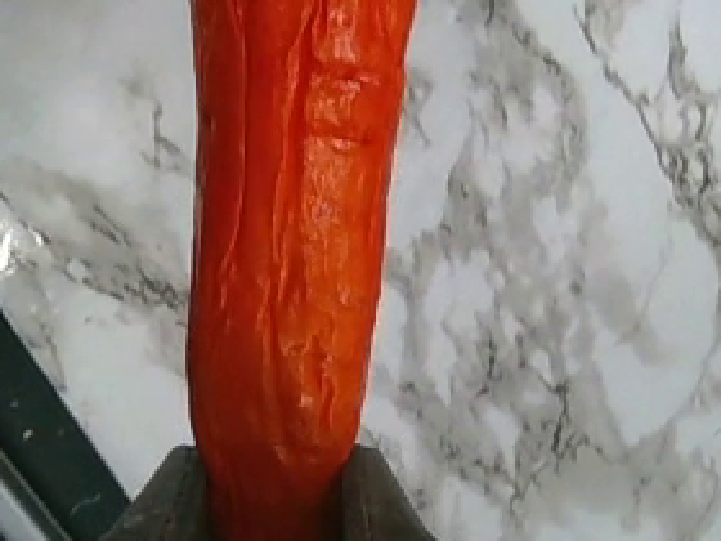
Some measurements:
Measured from the camera, the orange carrot located at x=305, y=148 is 128 millimetres away.
Measured from the camera, the point at x=248, y=477 is 132 millimetres away.
Measured from the camera, the point at x=475, y=325 is 319 millimetres away.
Measured from the camera, the point at x=65, y=506 is 301 millimetres away.
